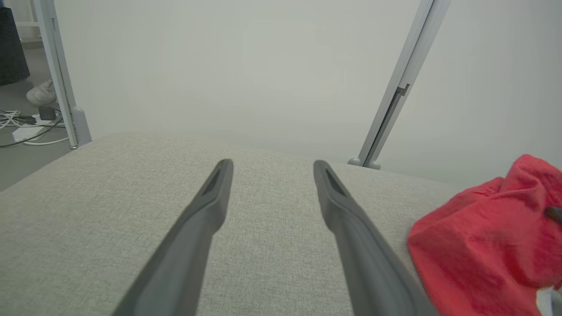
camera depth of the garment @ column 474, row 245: 19.5 cm
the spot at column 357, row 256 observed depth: 6.2 cm
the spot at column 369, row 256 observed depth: 6.1 cm
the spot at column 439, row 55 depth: 56.1 cm
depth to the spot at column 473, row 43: 54.0 cm
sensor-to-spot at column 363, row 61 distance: 58.1 cm
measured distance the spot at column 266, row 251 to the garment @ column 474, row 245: 19.9 cm
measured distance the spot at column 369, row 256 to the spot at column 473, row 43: 75.0 cm
